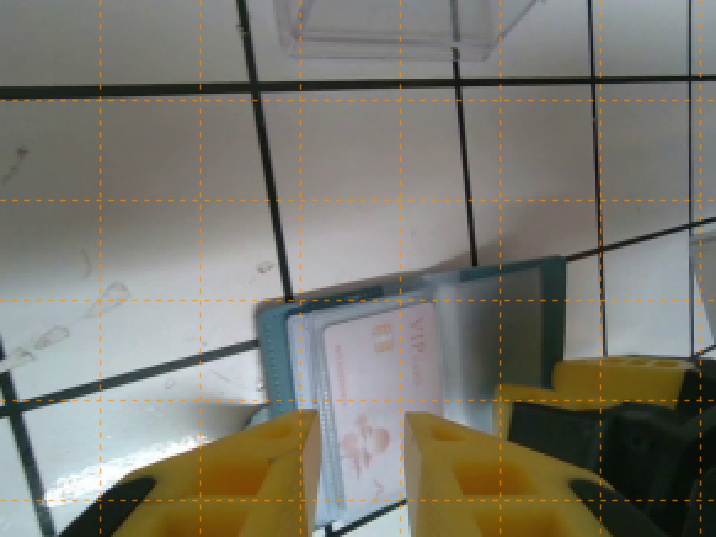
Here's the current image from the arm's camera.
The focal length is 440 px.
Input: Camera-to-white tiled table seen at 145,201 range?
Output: About 158 mm.
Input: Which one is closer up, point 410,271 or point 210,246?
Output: Point 210,246.
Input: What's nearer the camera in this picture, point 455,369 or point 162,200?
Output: Point 162,200.
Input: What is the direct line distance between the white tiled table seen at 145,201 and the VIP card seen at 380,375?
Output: About 118 mm.
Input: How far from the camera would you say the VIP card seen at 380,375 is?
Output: About 197 mm.
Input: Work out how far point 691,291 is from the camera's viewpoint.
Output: About 321 mm.
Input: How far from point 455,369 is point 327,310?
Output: About 71 mm.
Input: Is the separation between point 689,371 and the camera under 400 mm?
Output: Yes.
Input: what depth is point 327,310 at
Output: About 184 mm.
